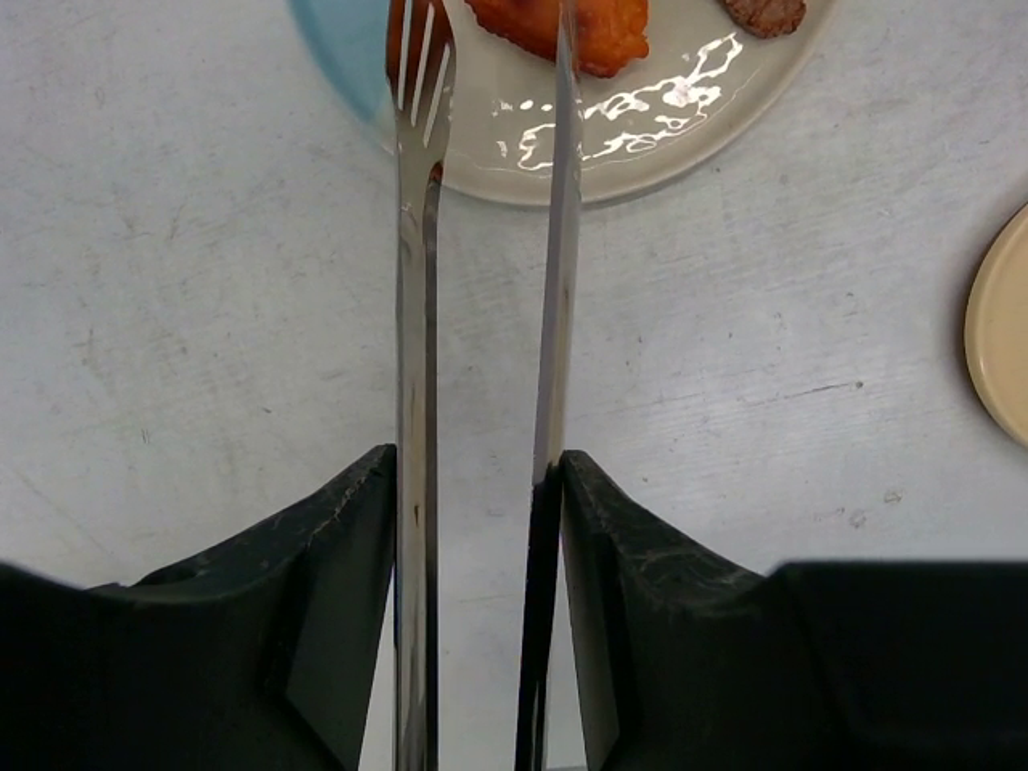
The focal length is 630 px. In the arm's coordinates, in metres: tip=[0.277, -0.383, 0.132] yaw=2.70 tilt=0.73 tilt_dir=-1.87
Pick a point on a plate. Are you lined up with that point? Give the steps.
Plate: pixel (677, 105)
Going straight down, the gripper lands at: (526, 385)
Error right in the picture ≈ 0.055 m
Error up in the picture ≈ 0.106 m
Picture right, in the arm's axes = (cos(yaw), sin(yaw)) = (cos(2.70), sin(2.70)) = (-0.904, 0.427)
Picture up, in the arm's axes = (-sin(yaw), cos(yaw)) = (-0.427, -0.904)
Move = error right × picture right + error up × picture up = 0.055 × (-0.904, 0.427) + 0.106 × (-0.427, -0.904) = (-0.095, -0.072) m
Target = tip + move = (0.277, -0.383) + (-0.095, -0.072) = (0.182, -0.455) m
Distance to move = √((-0.095)² + (-0.072)²) = 0.119 m
Lined up (within 0.02 m)? 0.119 ≥ 0.02, so no
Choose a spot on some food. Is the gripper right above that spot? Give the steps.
Food: pixel (612, 24)
Going straight down, the gripper lands at: (526, 385)
Error right in the picture ≈ 0.031 m
Error up in the picture ≈ 0.126 m
Picture right, in the arm's axes = (cos(yaw), sin(yaw)) = (cos(2.70), sin(2.70)) = (-0.904, 0.427)
Picture up, in the arm's axes = (-sin(yaw), cos(yaw)) = (-0.427, -0.904)
Move = error right × picture right + error up × picture up = 0.031 × (-0.904, 0.427) + 0.126 × (-0.427, -0.904) = (-0.082, -0.101) m
Target = tip + move = (0.277, -0.383) + (-0.082, -0.101) = (0.195, -0.484) m
Distance to move = √((-0.082)² + (-0.101)²) = 0.130 m
Lined up (within 0.02 m)? 0.130 ≥ 0.02, so no
